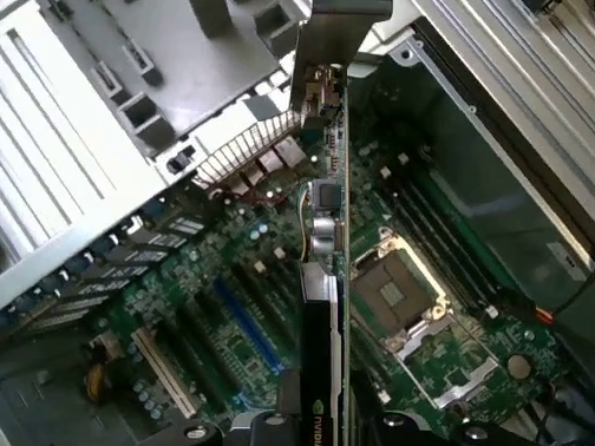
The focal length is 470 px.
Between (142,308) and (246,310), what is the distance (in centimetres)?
9.3

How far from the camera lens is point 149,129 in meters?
0.411

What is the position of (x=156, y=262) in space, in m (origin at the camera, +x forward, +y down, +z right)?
(0.409, 0.035, -0.125)

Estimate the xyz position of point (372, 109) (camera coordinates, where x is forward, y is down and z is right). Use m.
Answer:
(0.426, -0.105, 0.069)

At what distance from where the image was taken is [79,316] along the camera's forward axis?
395 mm

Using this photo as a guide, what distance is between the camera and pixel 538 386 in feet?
1.318

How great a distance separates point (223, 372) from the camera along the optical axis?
0.406 m

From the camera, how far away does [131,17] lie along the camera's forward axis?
1.479 ft

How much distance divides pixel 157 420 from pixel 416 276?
25.7cm

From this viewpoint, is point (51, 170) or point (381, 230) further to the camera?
point (51, 170)

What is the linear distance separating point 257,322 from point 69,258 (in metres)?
0.185

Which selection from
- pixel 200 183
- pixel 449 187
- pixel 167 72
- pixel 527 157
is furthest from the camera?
pixel 167 72

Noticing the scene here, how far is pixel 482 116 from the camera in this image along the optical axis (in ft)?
0.882

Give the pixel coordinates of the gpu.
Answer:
(322, 276)

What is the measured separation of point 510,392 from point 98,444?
33.2 cm

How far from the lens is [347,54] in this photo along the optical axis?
0.135 metres

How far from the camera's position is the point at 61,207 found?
1.469ft

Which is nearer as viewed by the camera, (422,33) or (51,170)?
(422,33)
